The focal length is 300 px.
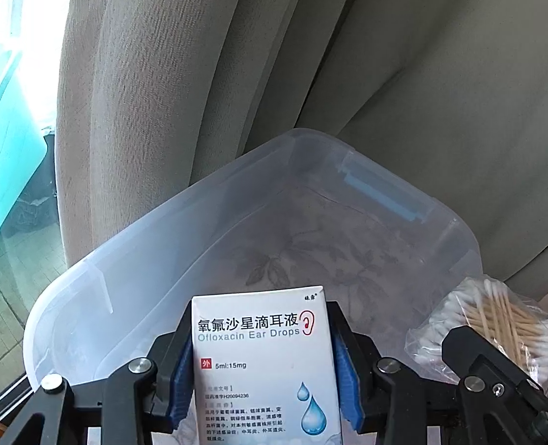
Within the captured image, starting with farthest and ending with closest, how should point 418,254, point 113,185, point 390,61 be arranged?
point 390,61 > point 418,254 > point 113,185

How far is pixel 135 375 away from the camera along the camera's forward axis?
67mm

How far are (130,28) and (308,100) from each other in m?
0.35

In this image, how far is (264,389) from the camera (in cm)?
8.3

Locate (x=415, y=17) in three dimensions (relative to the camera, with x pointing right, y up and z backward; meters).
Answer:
(0.183, 0.261, -0.290)

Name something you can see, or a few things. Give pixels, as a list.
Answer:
- swab bag [503, 330]
- clear plastic container [143, 258]

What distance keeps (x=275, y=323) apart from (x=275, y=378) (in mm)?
18

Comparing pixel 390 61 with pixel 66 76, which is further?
pixel 390 61

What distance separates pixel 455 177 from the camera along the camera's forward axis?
37.9 centimetres

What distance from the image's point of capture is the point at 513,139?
30.5cm

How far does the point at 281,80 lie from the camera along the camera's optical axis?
14.51 inches

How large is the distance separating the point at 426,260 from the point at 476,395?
232 millimetres

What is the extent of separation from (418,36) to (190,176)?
13.24 inches

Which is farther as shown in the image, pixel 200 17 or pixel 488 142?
pixel 488 142

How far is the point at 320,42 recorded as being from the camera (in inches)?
13.06

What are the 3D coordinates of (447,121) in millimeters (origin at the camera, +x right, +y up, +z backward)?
(232, 135, -339)

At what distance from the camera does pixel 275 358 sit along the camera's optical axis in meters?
0.09

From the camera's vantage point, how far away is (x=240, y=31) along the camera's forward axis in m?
0.15
